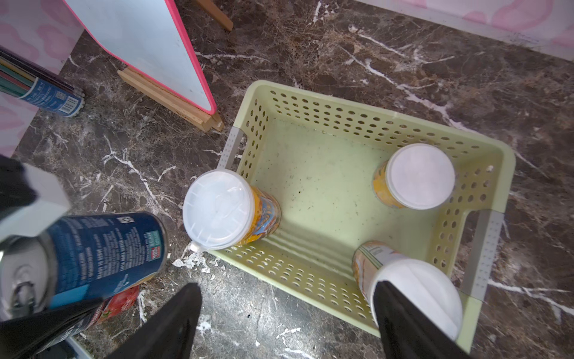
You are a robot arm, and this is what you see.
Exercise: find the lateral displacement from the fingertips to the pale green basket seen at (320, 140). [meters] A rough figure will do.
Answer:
Roughly 0.05 m right.
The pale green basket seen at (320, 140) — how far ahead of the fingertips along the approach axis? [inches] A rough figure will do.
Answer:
Approximately 10 in.
